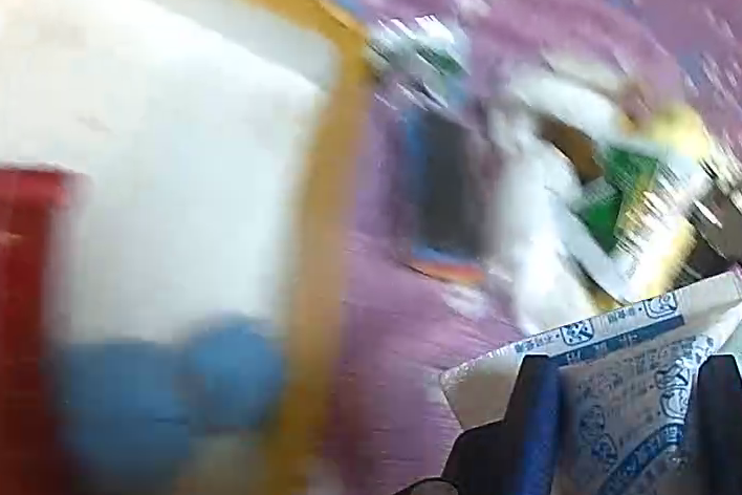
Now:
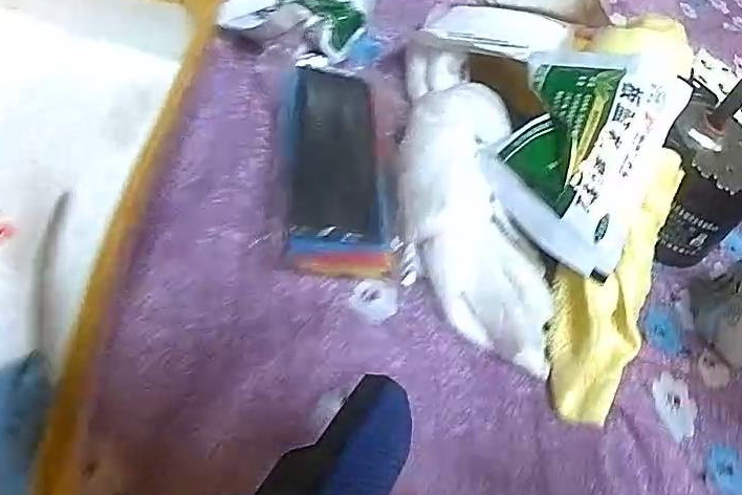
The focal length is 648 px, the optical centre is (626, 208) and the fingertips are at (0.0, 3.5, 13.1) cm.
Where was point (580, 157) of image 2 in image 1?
[625, 216]
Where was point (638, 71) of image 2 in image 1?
[673, 158]
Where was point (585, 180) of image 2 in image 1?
[627, 234]
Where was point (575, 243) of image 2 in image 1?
[619, 282]
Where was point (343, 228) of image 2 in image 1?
[454, 244]
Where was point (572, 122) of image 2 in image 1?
[626, 192]
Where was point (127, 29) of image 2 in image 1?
[273, 45]
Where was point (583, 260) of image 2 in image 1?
[621, 294]
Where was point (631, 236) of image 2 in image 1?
[653, 280]
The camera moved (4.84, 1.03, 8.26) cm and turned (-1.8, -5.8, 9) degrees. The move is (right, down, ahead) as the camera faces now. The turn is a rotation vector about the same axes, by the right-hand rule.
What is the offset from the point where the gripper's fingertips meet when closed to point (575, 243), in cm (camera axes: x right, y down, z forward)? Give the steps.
In image 1: (619, 282)
Lens distortion: small
Corrected for the turn = (619, 282) rotated by (1.8, 5.8, -9) degrees = (695, 257)
Disparity in x = 695 − 575 = 120 px
Pixels from centre = 695 − 626 = 69 px
Depth = (focal length × move right − pixels from centre × move ahead) / disparity = (648 × 4.84 − 69 × 8.26) / 120 = (3136.32 − 569.94) / 120 = 2566.38 / 120 = 21.4 cm
Right of the camera = (x − centre x) × depth / focal length = (575 − 626) × 21.4 / 648 = -1.7 cm
Down from the camera = (y − centre y) × depth / focal length = (243 − 208) × 21.4 / 648 = 1.2 cm
Offset = (right, down, depth) − fingertips = (-1.7, 1.2, 21.4) − (0.0, 3.5, 13.1) = (-1.7, -2.3, 8.3) cm
Is that point where the fingertips would close? no
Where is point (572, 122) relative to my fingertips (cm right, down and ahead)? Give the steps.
In image 1: (626, 192)
Lens distortion: small
Corrected for the turn = (626, 192) rotated by (1.8, 5.8, -9) degrees = (687, 167)
Disparity in x = 687 − 572 = 115 px
Pixels from centre = 687 − 626 = 61 px
Depth = (focal length × move right − pixels from centre × move ahead) / disparity = (648 × 4.84 − 61 × 8.26) / 115 = (3136.32 − 503.86) / 115 = 2632.46 / 115 = 22.9 cm
Right of the camera = (x − centre x) × depth / focal length = (572 − 626) × 22.9 / 648 = -1.9 cm
Down from the camera = (y − centre y) × depth / focal length = (122 − 208) × 22.9 / 648 = -3.0 cm
Offset = (right, down, depth) − fingertips = (-1.9, -3.0, 22.9) − (0.0, 3.5, 13.1) = (-1.9, -6.5, 9.8) cm
Is that point where the fingertips would close? no
